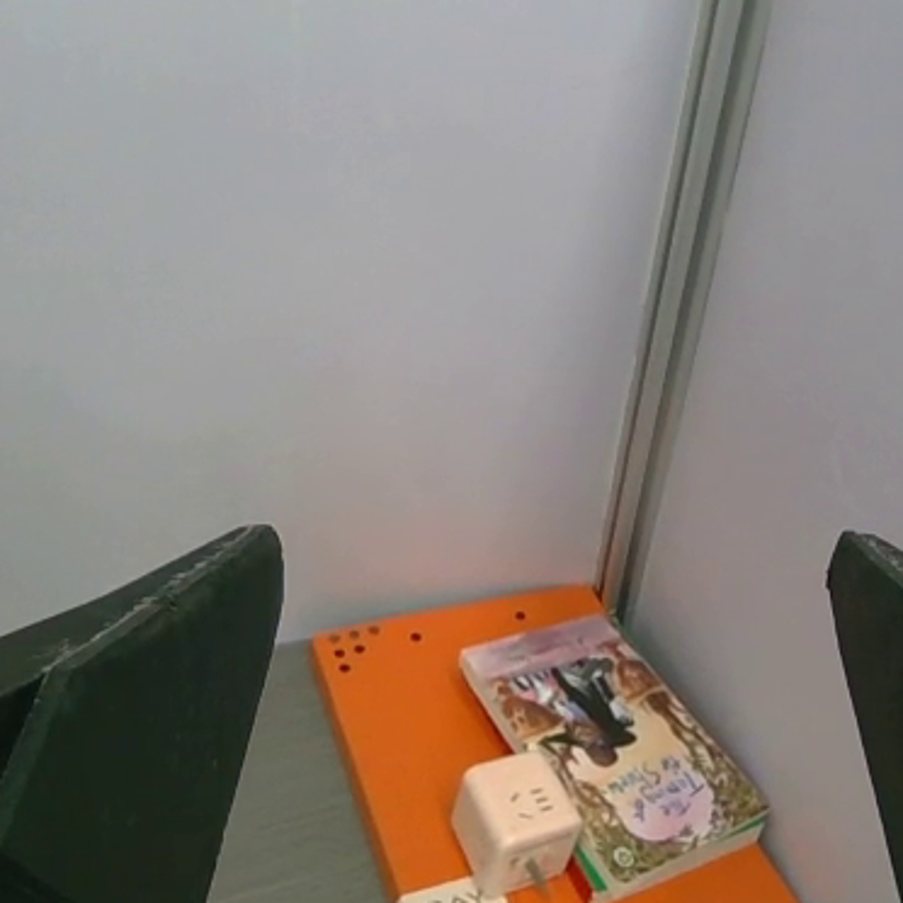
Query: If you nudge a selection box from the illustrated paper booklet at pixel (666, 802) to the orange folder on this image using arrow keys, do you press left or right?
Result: Left
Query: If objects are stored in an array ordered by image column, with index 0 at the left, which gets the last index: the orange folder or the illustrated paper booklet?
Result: The illustrated paper booklet
